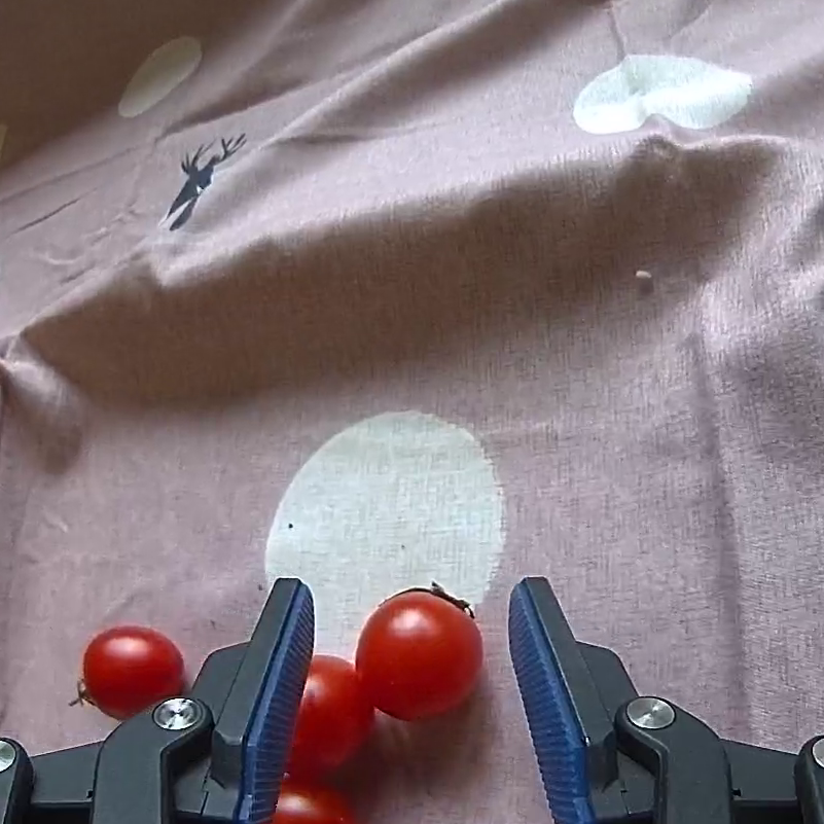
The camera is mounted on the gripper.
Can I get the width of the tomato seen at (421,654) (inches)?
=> The tomato seen at (421,654): about 1.1 in.
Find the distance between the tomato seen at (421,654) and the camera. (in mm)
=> Estimated at 127 mm.
